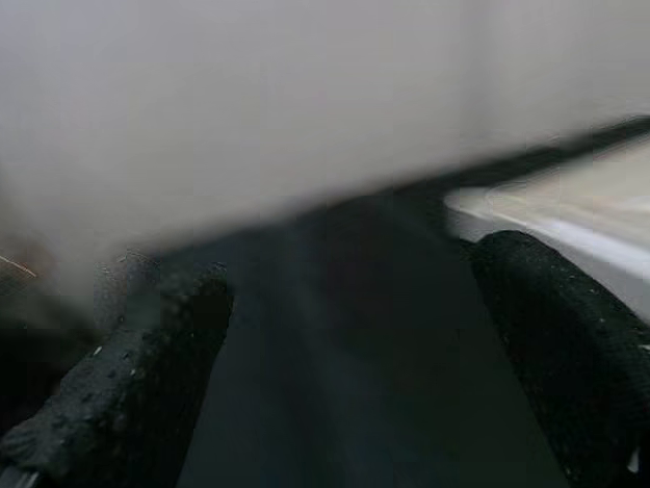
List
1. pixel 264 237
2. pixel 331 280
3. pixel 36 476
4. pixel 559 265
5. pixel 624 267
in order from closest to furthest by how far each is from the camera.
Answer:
pixel 36 476 < pixel 559 265 < pixel 624 267 < pixel 331 280 < pixel 264 237

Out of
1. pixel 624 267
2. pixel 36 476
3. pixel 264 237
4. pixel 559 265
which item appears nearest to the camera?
pixel 36 476

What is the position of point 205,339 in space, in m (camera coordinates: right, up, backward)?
(-0.023, -0.019, -0.083)

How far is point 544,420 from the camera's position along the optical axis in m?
0.076

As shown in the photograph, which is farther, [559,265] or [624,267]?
[624,267]

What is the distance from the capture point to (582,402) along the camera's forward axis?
0.213ft

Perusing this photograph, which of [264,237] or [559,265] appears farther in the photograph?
[264,237]

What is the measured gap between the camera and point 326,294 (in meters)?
0.407

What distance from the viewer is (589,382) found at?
0.208 ft

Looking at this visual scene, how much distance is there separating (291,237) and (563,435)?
47.3 centimetres

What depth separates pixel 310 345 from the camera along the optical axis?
348 mm

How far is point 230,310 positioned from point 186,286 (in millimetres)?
24

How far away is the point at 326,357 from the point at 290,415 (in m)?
0.058

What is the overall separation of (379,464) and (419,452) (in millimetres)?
25

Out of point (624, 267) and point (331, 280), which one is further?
point (331, 280)

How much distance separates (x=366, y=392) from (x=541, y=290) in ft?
0.789

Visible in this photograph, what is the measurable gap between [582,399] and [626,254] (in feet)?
0.985

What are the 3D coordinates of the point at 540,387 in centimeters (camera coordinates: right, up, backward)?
(4.0, -2.6, -7.7)

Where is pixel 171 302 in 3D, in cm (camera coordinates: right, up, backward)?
(-2.7, -1.0, -7.5)

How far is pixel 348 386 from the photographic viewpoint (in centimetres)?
30.3

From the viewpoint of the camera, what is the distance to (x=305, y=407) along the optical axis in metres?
0.294

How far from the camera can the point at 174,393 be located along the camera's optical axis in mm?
69

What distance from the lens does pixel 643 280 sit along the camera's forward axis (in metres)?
0.278
